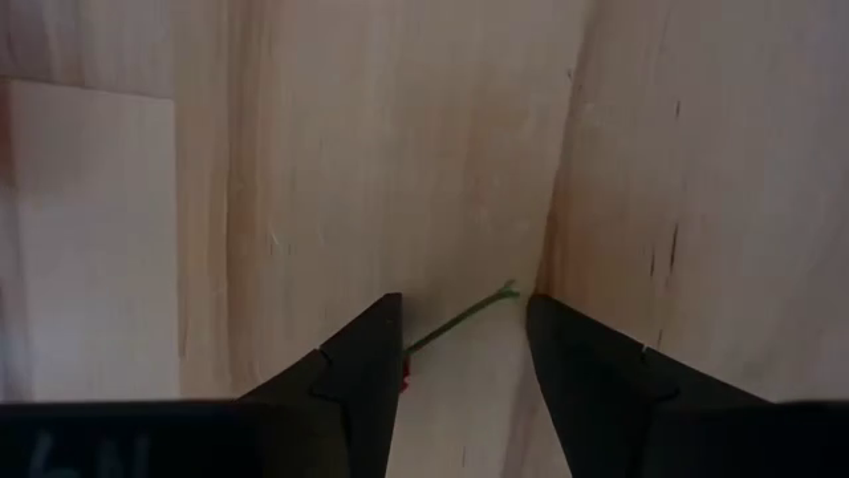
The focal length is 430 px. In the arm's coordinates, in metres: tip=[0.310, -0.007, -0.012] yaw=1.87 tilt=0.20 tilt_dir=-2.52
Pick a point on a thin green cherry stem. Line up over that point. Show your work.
Thin green cherry stem: pixel (466, 312)
Where the gripper would land: (466, 314)
Error right in the image ~ -0.001 m
Error up in the image ~ 0.000 m
Image right, in the arm's axes = (cos(yaw), sin(yaw)) = (cos(1.87), sin(1.87)) = (-0.295, 0.956)
Image up, in the arm's axes = (-sin(yaw), cos(yaw)) = (-0.956, -0.295)
Move = error right * image right + error up * image up = -0.001 * (-0.295, 0.956) + 0.000 * (-0.956, -0.295) = (0.000, -0.001) m
New position = tip + move = (0.310, -0.007) + (0.000, -0.001) = (0.310, -0.008) m
Length of the move = sqrt(0.000**2 + (-0.001)**2) = 0.001 m
Lined up before moving (within 0.02 m)? 0.001 < 0.02, so yes
